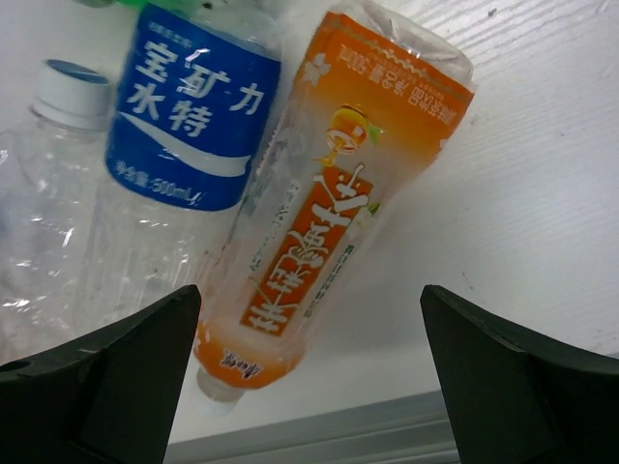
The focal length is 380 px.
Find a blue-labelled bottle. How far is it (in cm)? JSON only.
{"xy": [200, 79], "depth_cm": 13.9}
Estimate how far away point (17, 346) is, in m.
0.30
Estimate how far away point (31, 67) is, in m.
0.22
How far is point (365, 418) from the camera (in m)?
0.26
